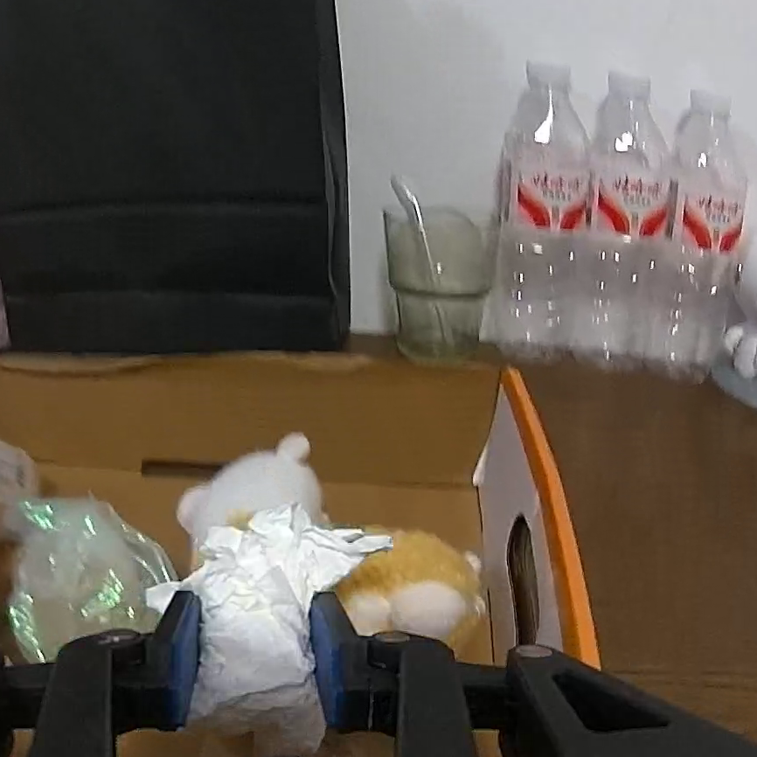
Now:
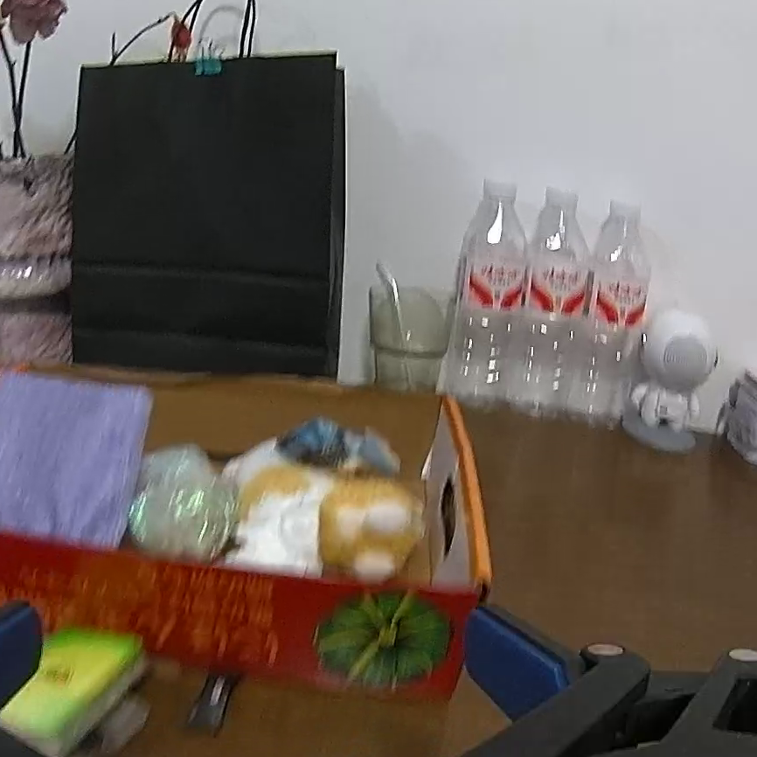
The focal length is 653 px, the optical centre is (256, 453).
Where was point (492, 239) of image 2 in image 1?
[543, 140]
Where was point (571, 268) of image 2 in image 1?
[648, 177]
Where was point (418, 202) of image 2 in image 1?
[440, 95]
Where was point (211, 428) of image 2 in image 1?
[177, 427]
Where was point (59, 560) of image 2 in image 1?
out of view
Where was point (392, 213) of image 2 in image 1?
[408, 111]
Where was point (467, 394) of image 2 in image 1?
[518, 342]
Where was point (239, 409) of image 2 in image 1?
[207, 401]
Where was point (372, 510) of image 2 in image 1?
[404, 601]
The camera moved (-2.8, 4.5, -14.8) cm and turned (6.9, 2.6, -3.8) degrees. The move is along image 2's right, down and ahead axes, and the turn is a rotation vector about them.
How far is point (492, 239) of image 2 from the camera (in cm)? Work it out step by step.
Match in image 1: (543, 140)
Lens distortion: too large to triangulate
Estimated depth ≈ 56.6 cm
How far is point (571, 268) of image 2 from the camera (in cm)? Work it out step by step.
Match in image 1: (648, 177)
Lens distortion: too large to triangulate
Estimated depth ≈ 54.6 cm
